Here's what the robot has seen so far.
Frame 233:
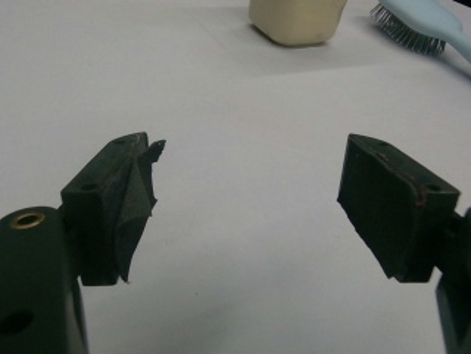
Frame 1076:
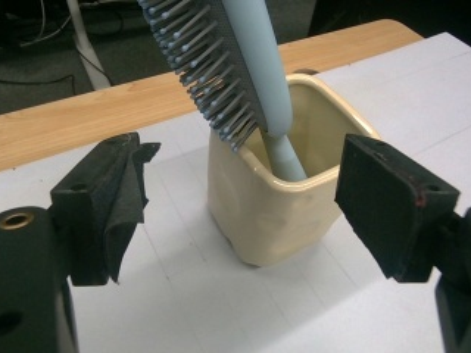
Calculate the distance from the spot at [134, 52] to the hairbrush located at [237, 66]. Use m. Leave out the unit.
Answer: 1.586
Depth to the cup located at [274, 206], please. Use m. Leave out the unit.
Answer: 0.168
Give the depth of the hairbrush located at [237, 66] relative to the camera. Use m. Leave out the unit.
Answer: 0.132
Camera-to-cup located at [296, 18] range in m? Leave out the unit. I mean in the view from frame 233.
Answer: 0.309
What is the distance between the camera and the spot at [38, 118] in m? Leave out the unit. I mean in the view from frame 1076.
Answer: 0.336
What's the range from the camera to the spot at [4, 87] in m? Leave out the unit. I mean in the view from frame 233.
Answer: 0.217
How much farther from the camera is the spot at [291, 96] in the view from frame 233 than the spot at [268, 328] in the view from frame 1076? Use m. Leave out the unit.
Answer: 0.047
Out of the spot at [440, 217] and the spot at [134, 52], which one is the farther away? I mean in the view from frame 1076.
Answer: spot at [134, 52]
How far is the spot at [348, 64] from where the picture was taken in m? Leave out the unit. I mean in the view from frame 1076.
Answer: 0.455
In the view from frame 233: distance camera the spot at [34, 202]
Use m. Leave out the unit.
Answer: 0.154
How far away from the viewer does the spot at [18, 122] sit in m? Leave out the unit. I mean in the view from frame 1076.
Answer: 0.329
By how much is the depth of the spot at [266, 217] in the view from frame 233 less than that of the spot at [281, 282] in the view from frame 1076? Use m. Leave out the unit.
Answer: 0.070
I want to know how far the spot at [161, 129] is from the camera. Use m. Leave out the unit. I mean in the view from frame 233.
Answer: 0.209
